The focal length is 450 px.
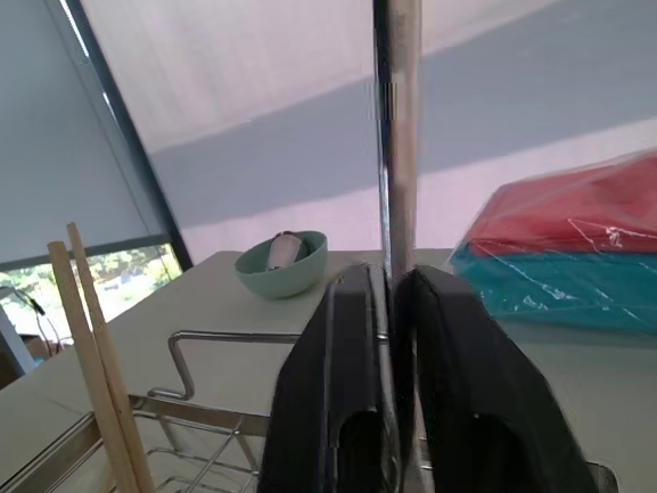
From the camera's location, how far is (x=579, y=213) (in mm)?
372

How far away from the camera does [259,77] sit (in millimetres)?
872

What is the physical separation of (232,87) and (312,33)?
0.212 m

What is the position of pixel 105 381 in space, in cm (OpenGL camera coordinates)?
(-10.9, -6.6, -21.7)

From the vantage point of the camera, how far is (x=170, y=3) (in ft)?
2.903

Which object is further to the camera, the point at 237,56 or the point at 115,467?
the point at 237,56

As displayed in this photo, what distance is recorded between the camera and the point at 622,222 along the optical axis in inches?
13.46

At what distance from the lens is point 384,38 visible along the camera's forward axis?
0.070 meters

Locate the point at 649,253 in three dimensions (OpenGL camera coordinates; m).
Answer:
(0.229, -0.005, -0.322)

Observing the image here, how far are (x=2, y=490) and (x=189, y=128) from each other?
0.915m

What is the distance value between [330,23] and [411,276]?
77.6cm

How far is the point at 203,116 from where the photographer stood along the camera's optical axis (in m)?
0.975

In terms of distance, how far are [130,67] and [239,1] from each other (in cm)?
34.3

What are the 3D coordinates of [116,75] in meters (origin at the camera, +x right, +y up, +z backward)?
(-0.493, 0.399, -1.034)

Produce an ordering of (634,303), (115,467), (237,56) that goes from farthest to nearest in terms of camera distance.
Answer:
(237,56) → (634,303) → (115,467)

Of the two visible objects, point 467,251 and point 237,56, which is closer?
point 467,251

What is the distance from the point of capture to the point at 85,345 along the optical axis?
0.219 meters

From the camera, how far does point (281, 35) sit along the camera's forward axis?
813 millimetres

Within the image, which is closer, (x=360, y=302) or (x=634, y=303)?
(x=360, y=302)

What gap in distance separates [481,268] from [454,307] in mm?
348

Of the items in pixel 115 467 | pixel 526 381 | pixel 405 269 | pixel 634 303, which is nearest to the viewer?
pixel 526 381

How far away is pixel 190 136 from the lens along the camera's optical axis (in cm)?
101.7

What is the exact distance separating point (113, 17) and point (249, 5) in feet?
1.189
